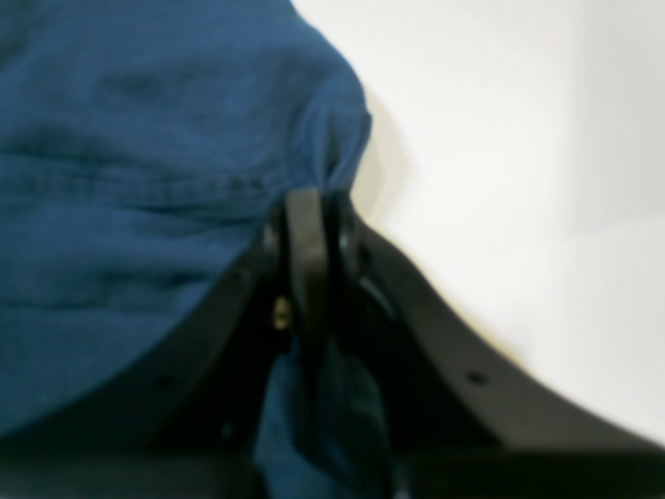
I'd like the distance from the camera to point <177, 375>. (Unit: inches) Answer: 2.3
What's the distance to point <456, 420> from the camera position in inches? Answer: 2.2
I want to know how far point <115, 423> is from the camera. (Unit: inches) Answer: 1.9
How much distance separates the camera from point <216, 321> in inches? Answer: 2.8
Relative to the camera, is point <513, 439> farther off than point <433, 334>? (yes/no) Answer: no
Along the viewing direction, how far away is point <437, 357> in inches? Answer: 2.5
